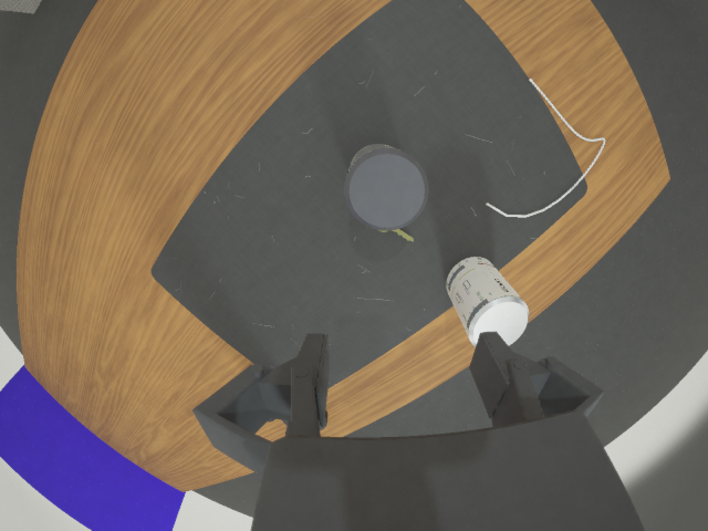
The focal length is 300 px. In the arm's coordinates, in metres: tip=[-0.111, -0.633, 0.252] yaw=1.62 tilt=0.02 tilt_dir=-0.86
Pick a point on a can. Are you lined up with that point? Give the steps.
Can: at (385, 187)
Spot straight below the gripper: (376, 204)
Offset right in the picture ≈ -0.001 m
Offset up in the picture ≈ 0.042 m
Picture right, in the arm's axes = (cos(yaw), sin(yaw)) = (cos(1.62), sin(1.62)) = (-0.049, 0.999)
Picture up, in the arm's axes = (-sin(yaw), cos(yaw)) = (-0.999, -0.049)
Move = offset right * picture right + offset up * picture up = -0.001 * (-0.049, 0.999) + 0.042 * (-0.999, -0.049) = (-0.042, -0.003) m
Target = tip + move = (-0.111, -0.633) + (-0.042, -0.003) = (-0.153, -0.636) m
Distance to move = sqrt((-0.042)^2 + (-0.003)^2) = 0.042 m
Lined up (within 0.02 m)? 0.042 >= 0.02, so no
